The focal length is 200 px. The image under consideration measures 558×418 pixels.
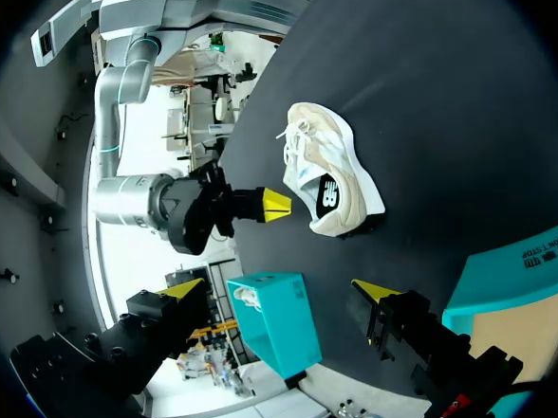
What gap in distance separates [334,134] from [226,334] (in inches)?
114.06

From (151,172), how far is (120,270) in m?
1.779

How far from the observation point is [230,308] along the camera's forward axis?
2981mm

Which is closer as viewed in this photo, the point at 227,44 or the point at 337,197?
the point at 337,197

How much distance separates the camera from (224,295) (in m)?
3.008

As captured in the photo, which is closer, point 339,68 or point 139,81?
point 339,68

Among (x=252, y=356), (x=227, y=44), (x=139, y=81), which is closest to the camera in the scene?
(x=139, y=81)

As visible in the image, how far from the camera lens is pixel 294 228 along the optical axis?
53.8 centimetres

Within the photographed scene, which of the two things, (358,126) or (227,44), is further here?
(227,44)

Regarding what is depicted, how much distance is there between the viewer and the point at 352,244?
36.7cm

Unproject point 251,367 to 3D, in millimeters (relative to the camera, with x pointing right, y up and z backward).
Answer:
(-379, -2236, -2162)

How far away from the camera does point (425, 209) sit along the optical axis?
0.232 m

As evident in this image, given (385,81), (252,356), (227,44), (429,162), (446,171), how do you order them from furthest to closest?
(227,44)
(252,356)
(385,81)
(429,162)
(446,171)

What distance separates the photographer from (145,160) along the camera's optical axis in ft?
9.750

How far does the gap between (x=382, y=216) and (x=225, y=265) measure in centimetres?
321.2

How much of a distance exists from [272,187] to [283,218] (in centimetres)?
10.4

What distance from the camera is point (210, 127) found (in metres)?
2.854

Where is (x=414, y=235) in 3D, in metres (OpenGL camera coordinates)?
(0.205, -0.041, -0.253)

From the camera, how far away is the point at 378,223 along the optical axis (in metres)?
0.311

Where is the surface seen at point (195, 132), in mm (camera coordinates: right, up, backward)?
(-1361, 1245, -2883)

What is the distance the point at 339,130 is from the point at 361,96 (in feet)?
0.261

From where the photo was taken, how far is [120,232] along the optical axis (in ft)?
8.166

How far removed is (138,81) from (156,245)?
2.982 metres
